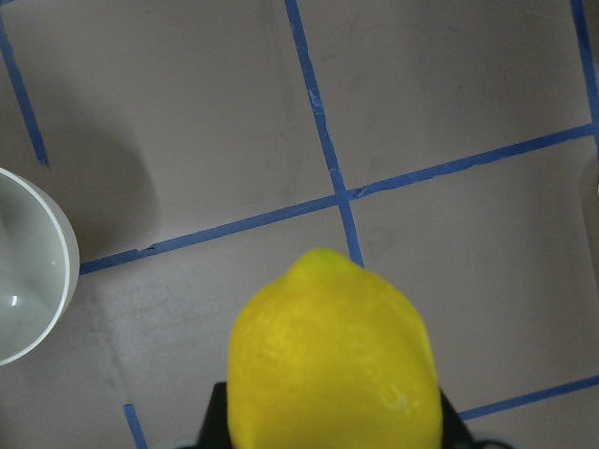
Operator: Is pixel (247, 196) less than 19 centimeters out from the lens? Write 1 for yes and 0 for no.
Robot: 0
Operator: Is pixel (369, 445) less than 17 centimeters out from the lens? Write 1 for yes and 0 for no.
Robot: 1
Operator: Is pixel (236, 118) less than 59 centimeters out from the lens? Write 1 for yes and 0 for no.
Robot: 1
